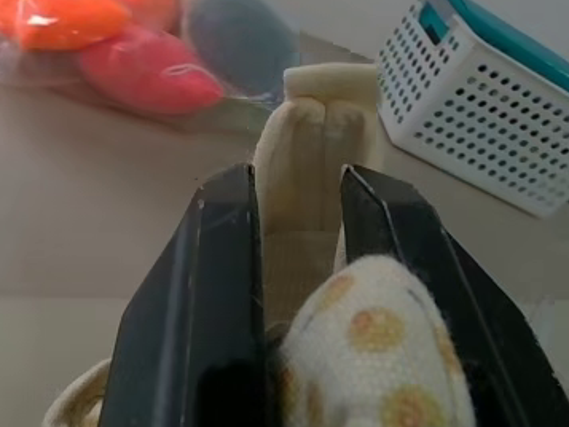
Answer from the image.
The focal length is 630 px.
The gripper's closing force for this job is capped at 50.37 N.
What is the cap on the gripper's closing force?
50.37 N
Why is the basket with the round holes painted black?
It isn't black; it's white.
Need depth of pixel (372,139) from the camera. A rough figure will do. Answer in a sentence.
In this image, the depth of pixel (372,139) is roughly 4 in.
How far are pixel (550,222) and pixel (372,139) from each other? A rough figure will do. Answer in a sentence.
The estimated distance from pixel (372,139) to pixel (550,222) is 24 in.
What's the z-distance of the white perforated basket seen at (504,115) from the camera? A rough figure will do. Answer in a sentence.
Seen from the camera, the white perforated basket seen at (504,115) lies at a depth of 22 in.
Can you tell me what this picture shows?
Two dark gripper jaws reach over a pale surface around cream and spotted fabric items, with a perforated basket and some brightly colored objects in clear plastic nearby.
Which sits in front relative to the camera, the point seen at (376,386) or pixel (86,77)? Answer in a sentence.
When the point seen at (376,386) and pixel (86,77) are compared by distance to the camera, the closer is the point seen at (376,386).
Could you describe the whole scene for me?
A pair of black gripper jaws points away from the camera over a pale surface, with a cream fabric item between and beyond them and a spotted fabric shape in front. At the upper left are orange, pink and bluish-gray objects in clear plastic. At the upper right is a white basket with round holes and a teal part along its top.
